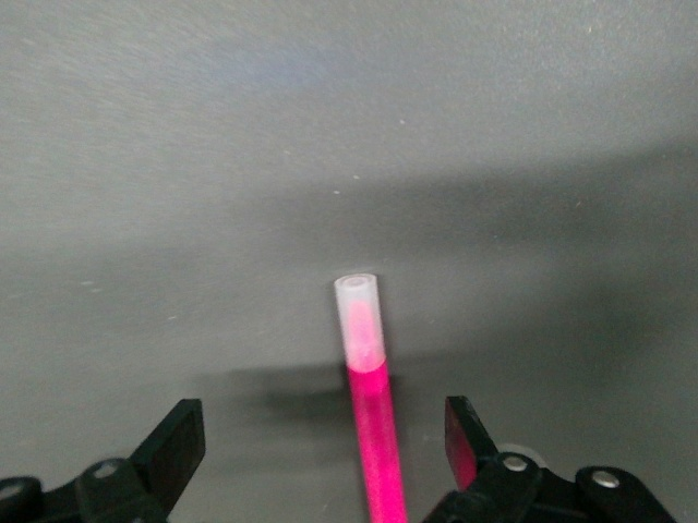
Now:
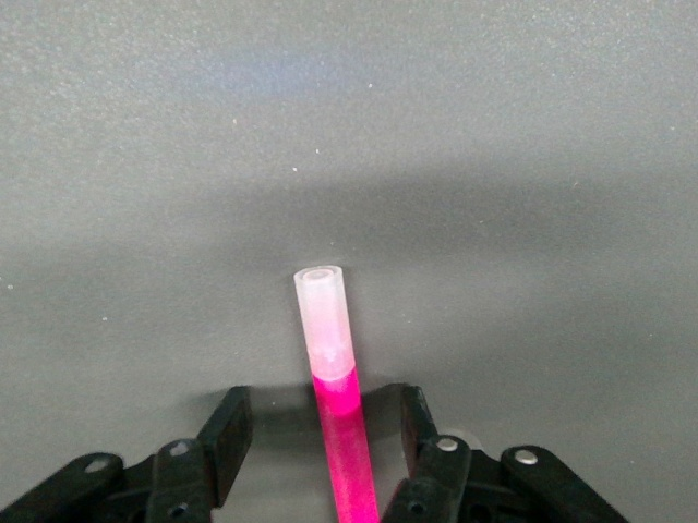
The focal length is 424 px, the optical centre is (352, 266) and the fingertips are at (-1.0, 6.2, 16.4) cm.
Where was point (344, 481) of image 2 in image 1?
[373, 459]
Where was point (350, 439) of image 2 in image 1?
[380, 423]
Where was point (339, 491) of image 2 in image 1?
[369, 470]
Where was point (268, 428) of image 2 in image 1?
[306, 404]
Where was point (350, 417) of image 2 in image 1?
[381, 403]
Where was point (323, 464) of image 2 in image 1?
[355, 442]
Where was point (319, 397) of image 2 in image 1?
[352, 385]
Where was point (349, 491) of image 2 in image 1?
[378, 467]
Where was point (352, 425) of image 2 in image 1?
[383, 410]
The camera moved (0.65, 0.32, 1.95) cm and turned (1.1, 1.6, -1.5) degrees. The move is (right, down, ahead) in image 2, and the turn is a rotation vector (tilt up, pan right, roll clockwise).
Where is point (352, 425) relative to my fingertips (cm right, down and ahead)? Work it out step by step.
Match in image 1: (383, 410)
Lens distortion: small, but the shift is too small to rely on once the turn is undone
Depth: about 14.7 cm
Right of the camera = (x - centre x) * depth / focal length = (352 - 352) * 14.7 / 424 = 0.0 cm
Down from the camera = (y - centre y) * depth / focal length = (425 - 266) * 14.7 / 424 = 5.5 cm
From the fingertips = (right, down, depth) - fingertips = (0.0, 5.5, 14.7) - (-1.0, 6.2, 16.4) = (1.0, -0.7, -1.7) cm
Is that point where the fingertips would close? yes
